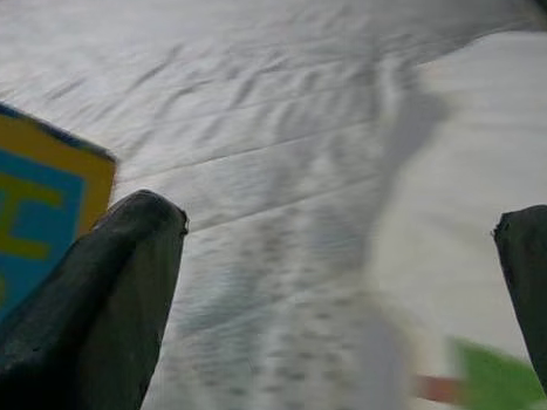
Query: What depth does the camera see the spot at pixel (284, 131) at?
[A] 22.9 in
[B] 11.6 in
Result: A
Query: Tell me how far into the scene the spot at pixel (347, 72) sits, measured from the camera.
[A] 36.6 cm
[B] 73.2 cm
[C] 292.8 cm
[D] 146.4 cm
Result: B
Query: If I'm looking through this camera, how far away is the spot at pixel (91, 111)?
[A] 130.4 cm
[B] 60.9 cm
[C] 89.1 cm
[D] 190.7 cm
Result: B
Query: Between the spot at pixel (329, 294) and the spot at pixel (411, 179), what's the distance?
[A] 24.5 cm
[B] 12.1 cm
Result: B
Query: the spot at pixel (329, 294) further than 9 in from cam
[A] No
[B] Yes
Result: B
